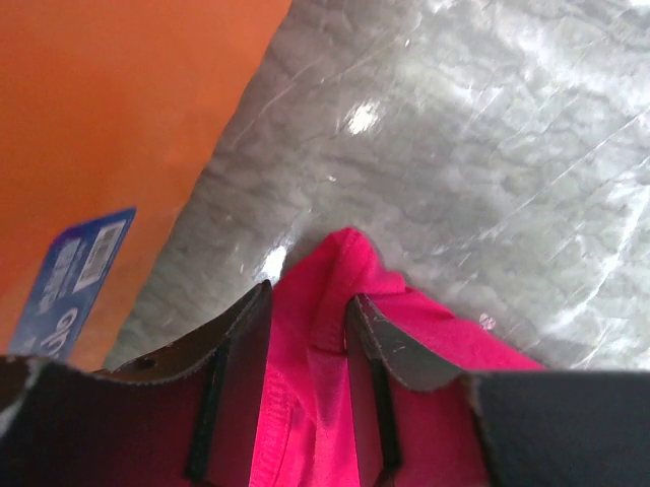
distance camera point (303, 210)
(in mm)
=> 158 millimeters
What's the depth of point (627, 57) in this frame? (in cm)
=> 13.1 centimeters
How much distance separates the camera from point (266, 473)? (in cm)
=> 17.7 centimeters
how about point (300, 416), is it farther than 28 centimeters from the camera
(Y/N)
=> N
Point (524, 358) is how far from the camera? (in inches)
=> 6.0 inches
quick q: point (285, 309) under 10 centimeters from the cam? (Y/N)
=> N
